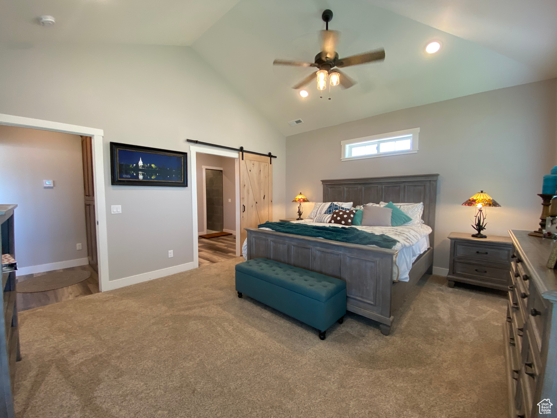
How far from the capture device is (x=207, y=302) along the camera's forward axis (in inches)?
109

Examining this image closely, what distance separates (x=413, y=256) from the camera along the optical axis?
264cm

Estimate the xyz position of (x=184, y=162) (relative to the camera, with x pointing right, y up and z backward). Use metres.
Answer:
(-1.54, 0.77, -3.83)

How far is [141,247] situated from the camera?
344 centimetres

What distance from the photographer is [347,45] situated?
234cm

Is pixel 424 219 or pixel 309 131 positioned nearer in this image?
pixel 424 219

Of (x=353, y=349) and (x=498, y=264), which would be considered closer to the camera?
(x=353, y=349)

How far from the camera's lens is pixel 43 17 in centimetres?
216

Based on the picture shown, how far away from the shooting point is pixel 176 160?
3.73m

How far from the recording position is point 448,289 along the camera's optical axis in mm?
3148

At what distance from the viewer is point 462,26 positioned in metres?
2.39

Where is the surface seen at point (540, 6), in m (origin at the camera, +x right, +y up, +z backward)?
(2.06, 1.59, -1.83)

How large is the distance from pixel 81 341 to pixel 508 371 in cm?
334

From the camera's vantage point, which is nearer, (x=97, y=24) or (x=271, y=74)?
(x=97, y=24)

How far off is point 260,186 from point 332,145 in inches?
69.5

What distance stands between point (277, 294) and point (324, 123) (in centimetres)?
373

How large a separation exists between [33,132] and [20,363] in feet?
11.8

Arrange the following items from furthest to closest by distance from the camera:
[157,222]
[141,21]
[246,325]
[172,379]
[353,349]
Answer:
[157,222]
[141,21]
[246,325]
[353,349]
[172,379]

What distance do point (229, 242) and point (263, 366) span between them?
4.56 m

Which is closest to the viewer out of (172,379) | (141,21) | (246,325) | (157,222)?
(172,379)

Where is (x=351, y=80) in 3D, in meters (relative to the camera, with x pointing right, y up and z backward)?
(0.82, 1.44, -2.62)

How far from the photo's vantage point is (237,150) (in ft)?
15.2

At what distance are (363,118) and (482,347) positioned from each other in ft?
12.3
